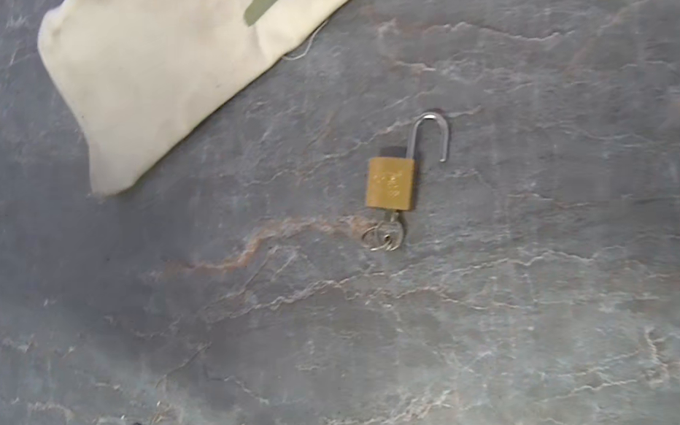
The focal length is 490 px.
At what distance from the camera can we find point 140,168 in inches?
14.36

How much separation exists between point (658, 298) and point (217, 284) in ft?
0.810

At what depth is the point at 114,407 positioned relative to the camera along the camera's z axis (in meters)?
0.360

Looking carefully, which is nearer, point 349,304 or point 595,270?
point 595,270

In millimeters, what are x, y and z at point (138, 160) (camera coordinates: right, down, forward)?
(-125, -30, 365)

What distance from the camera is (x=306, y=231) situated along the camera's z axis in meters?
0.288

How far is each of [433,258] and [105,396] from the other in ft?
0.832

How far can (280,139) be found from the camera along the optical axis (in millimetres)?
307

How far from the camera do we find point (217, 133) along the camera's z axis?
0.337 meters

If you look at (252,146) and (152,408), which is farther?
(152,408)

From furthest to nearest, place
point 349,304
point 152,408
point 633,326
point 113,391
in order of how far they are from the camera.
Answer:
point 113,391, point 152,408, point 349,304, point 633,326

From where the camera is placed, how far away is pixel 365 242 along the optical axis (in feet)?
0.865

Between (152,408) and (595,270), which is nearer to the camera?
(595,270)

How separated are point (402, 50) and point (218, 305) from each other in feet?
0.583

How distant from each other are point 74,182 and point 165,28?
130 mm

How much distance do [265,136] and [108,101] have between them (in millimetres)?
136

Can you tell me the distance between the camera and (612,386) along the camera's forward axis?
0.606 feet

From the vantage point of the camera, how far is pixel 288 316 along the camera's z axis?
288 mm

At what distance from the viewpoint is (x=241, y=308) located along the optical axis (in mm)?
308

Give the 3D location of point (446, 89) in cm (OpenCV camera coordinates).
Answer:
(5.6, -5.8, 24.9)

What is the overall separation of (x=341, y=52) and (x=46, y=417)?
0.322 m

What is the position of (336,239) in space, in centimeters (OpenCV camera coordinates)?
(0.1, 1.5, 27.6)

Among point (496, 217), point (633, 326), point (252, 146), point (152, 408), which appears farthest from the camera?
point (152, 408)
